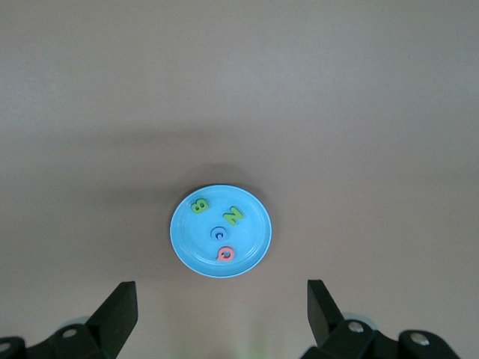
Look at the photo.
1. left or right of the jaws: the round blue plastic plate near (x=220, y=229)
Left
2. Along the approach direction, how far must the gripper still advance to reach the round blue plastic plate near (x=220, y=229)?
About 407 mm
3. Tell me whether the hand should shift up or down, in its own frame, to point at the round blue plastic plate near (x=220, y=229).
Down
